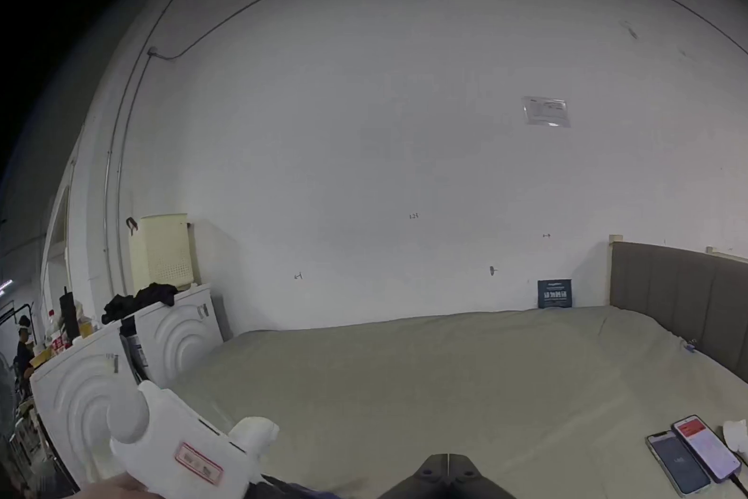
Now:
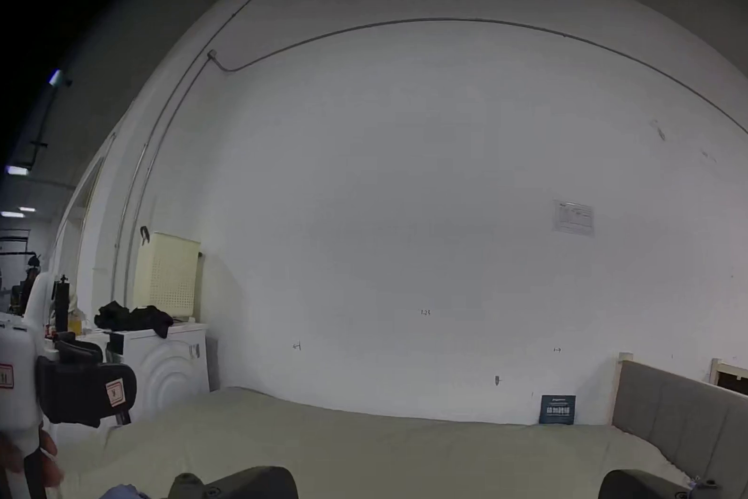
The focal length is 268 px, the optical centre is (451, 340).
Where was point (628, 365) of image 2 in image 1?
[619, 245]
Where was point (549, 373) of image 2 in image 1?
[540, 258]
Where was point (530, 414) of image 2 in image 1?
[529, 300]
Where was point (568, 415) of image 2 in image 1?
[566, 299]
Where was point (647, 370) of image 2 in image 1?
[635, 246]
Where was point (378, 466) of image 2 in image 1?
[387, 355]
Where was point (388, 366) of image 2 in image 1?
[386, 273]
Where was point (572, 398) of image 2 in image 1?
[568, 282]
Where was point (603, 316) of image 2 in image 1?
[587, 201]
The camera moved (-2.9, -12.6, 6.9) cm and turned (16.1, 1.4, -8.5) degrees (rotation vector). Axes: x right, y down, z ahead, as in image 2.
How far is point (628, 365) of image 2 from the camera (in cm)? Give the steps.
Match in image 1: (619, 245)
Lens distortion: too large to triangulate
Estimated depth ~ 103.7 cm
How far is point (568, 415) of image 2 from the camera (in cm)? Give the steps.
Match in image 1: (566, 299)
Lens distortion: too large to triangulate
Estimated depth ~ 119.9 cm
